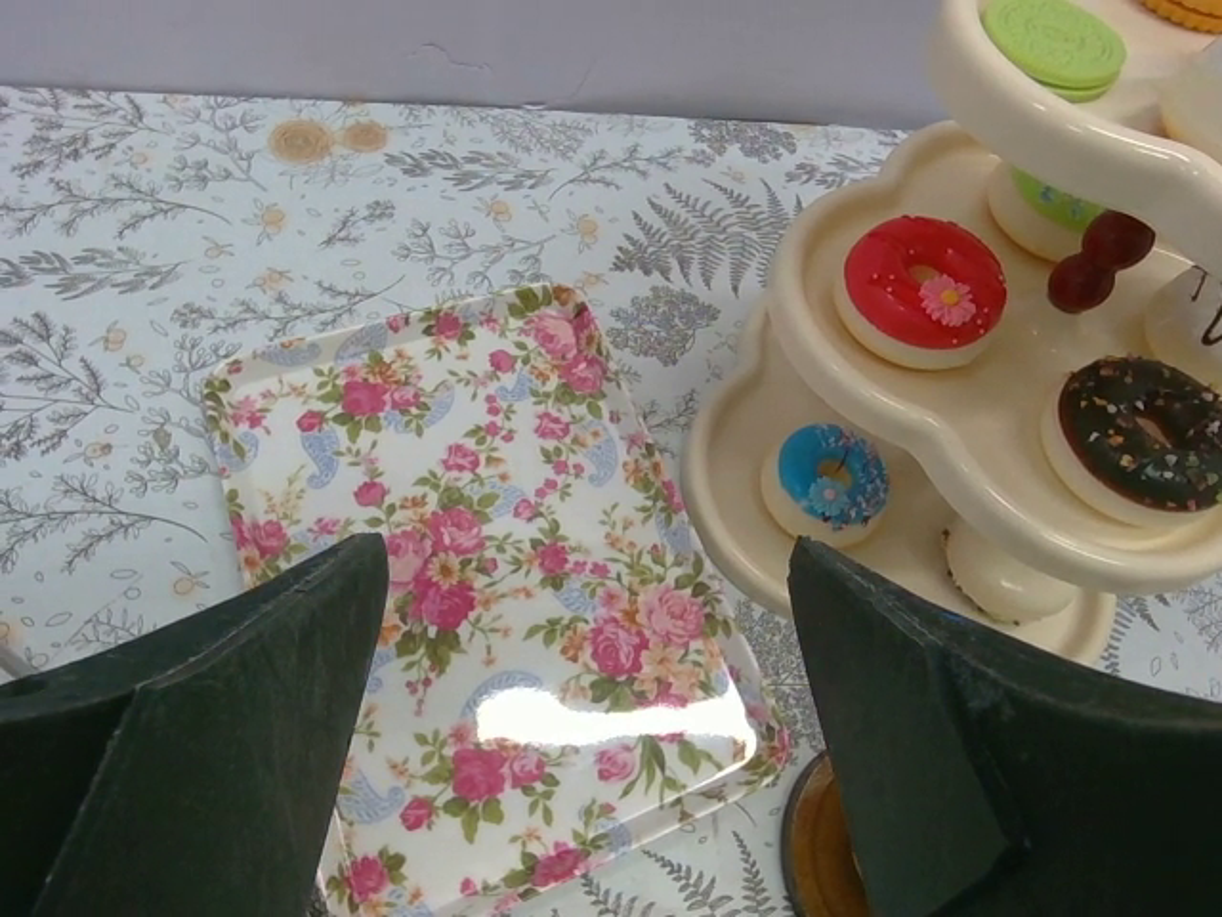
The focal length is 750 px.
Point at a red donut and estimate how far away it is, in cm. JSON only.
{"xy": [923, 277], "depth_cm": 29.1}
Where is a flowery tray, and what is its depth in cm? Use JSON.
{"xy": [566, 705], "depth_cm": 35.4}
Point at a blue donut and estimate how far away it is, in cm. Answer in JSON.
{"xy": [842, 505], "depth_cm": 38.3}
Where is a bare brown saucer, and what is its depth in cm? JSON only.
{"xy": [825, 887], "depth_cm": 32.8}
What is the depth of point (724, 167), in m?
0.53
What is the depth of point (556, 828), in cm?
33.1
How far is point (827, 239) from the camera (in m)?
0.33
